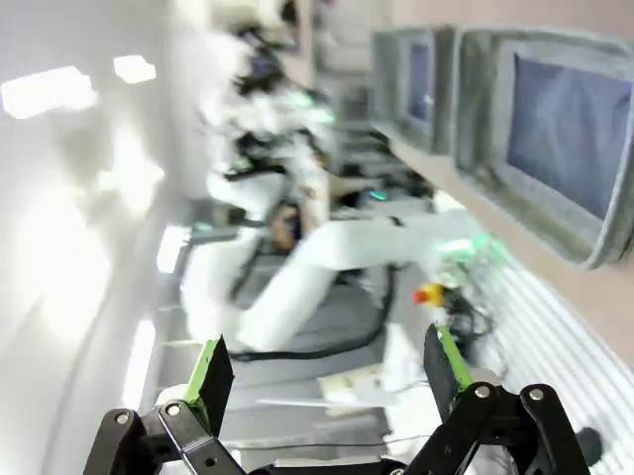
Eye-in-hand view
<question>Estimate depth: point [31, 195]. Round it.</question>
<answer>about 164 cm</answer>
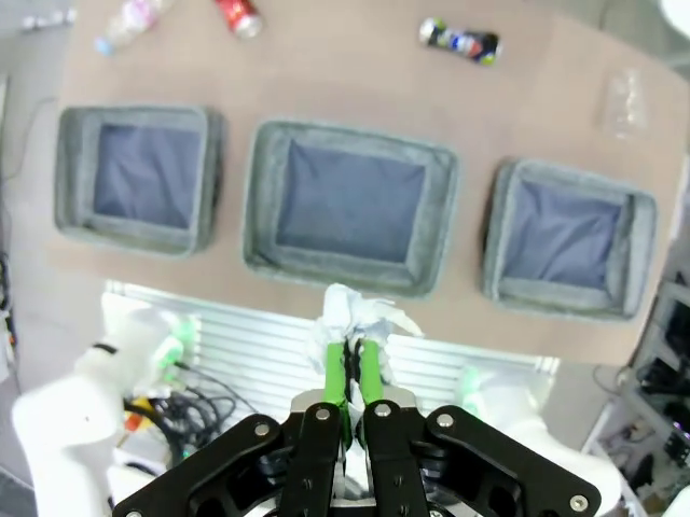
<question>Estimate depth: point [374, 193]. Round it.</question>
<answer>about 59 cm</answer>
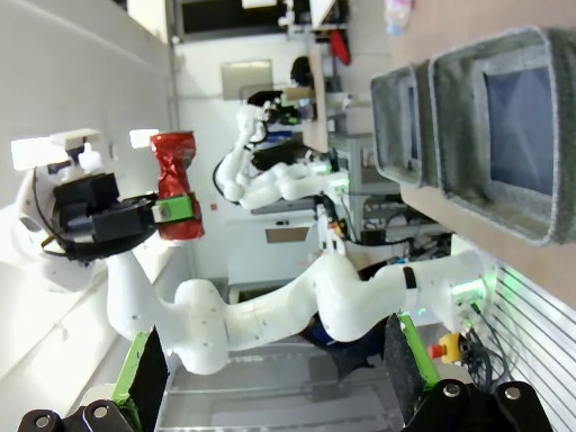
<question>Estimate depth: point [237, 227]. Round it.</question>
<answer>about 540 cm</answer>
